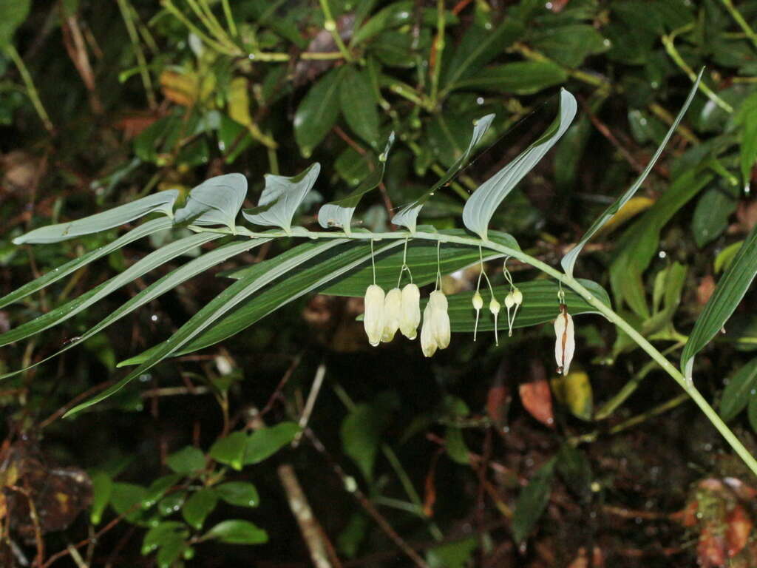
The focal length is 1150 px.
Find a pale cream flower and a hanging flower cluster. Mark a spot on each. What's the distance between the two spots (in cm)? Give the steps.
Pale cream flower: pixel (564, 340), depth ≈ 35.9 cm
Hanging flower cluster: pixel (391, 313), depth ≈ 35.6 cm
Difference across the image ≈ 5.5 cm
Depth difference = 35.9 - 35.6 = 0.3 cm
Total distance = √(difference across the image² + depth difference²) = √(5.5² + 0.3²) = 5.5 cm
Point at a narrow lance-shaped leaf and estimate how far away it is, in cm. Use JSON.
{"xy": [282, 291], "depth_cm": 35.6}
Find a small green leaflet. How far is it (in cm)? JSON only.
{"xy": [630, 191], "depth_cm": 33.9}
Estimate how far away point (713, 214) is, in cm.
53.5
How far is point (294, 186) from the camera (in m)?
0.326
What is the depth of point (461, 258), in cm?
37.7
